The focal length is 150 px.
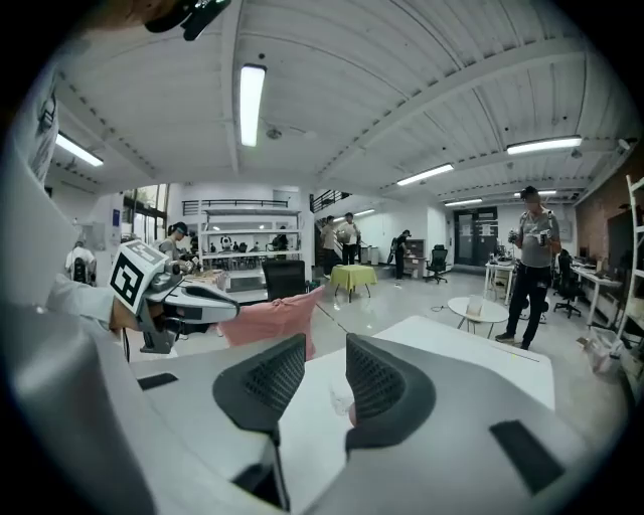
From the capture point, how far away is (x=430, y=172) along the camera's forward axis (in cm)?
243.1

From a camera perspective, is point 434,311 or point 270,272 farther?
point 434,311

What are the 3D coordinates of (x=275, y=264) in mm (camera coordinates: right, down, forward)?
(-613, 43, 1787)

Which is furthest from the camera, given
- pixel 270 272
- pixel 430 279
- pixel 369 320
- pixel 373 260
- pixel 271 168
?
pixel 373 260

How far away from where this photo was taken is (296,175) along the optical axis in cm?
363.3

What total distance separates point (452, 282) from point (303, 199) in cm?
524.0

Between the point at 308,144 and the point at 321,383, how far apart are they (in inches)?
130.13

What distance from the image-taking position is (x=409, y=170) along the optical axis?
3159 millimetres

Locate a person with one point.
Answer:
[530,263]

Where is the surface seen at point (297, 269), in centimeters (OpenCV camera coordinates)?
(-35.6, 10.7, 186.4)

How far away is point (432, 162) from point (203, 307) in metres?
4.293

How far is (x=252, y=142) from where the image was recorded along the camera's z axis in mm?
1751

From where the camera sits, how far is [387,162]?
2997 millimetres

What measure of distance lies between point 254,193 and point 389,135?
8728 millimetres

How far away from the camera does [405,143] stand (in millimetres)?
2262

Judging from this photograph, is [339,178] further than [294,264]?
Yes

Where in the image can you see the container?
(342, 397)

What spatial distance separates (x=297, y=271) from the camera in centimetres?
187.5

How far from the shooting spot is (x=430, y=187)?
4117 mm
